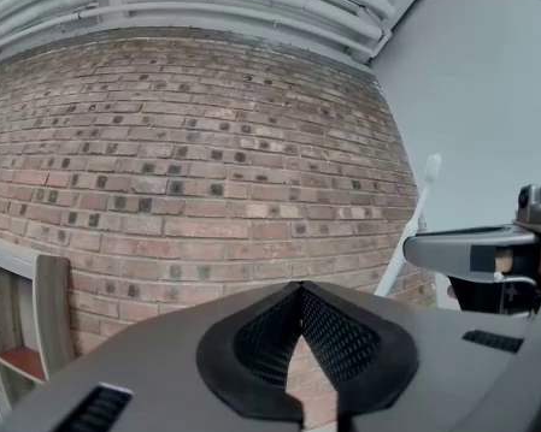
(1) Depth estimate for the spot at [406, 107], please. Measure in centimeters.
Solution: 75.5 cm
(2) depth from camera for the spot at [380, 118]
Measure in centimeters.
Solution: 80.5 cm
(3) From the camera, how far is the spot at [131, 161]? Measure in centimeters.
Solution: 48.6 cm
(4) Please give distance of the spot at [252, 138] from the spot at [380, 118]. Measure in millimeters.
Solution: 752 mm
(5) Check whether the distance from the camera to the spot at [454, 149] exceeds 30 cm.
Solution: Yes
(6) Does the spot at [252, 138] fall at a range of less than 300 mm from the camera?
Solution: No
